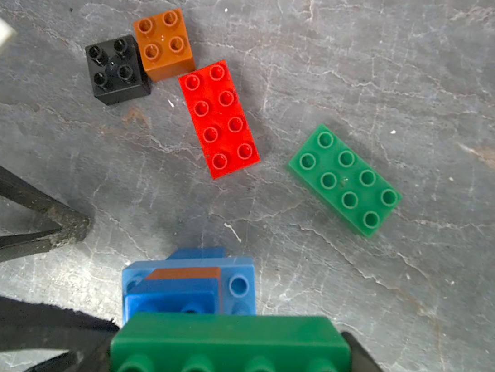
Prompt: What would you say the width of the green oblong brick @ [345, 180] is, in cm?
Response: 3.3

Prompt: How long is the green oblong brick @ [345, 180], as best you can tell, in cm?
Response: 6.4

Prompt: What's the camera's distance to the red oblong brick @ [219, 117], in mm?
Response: 188

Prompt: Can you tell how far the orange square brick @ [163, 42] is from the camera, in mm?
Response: 192

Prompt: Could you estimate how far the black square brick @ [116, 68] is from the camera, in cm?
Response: 19.4

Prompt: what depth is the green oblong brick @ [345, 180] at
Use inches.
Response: 7.2

